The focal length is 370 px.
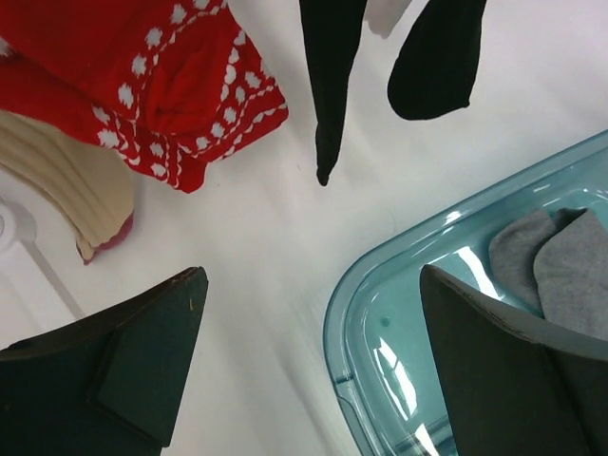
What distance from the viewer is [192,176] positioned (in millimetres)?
297

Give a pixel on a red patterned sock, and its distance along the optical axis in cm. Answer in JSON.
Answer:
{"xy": [171, 76], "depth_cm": 18.8}

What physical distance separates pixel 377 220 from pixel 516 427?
0.994ft

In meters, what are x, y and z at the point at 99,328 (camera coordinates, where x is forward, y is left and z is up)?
(0.085, 0.049, -0.023)

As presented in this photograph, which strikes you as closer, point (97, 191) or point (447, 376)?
point (447, 376)

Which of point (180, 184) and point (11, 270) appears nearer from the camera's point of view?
point (180, 184)

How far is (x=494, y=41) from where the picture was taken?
1.348ft

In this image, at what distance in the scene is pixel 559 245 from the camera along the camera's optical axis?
32.7cm

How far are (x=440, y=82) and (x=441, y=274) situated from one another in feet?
0.543

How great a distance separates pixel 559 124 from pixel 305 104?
0.887ft

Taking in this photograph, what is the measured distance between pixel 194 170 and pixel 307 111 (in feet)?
0.532

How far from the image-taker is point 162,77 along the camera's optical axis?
7.21 inches

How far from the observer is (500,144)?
38.7cm

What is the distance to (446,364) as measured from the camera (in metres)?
0.120

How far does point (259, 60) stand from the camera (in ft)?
0.762

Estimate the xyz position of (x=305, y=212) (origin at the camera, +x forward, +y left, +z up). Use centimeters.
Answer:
(38.1, 0.4, 1.7)

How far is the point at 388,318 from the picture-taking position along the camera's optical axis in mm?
356

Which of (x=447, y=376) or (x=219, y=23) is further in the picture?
(x=219, y=23)
